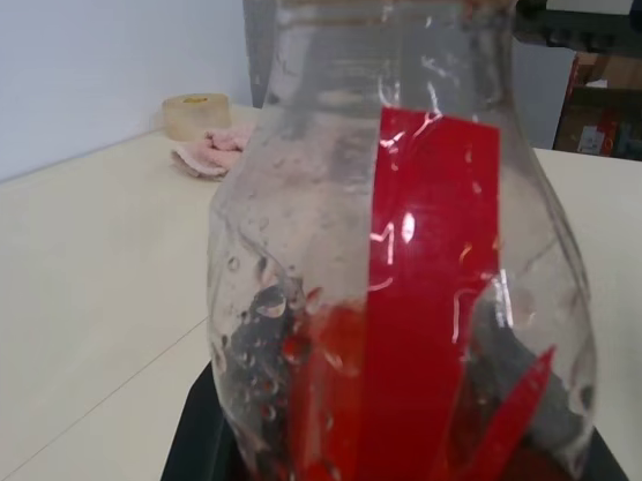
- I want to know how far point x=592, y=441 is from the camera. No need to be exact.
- 7 cm.
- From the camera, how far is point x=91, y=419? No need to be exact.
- 26 cm.
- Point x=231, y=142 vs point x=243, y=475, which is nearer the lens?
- Point x=243, y=475.
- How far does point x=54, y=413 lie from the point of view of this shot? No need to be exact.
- 26 cm.
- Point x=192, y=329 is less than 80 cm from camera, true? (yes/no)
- Yes.
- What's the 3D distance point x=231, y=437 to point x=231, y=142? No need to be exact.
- 54 cm.
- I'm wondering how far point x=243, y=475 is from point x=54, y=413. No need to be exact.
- 25 cm.
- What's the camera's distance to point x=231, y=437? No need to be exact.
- 6 cm.
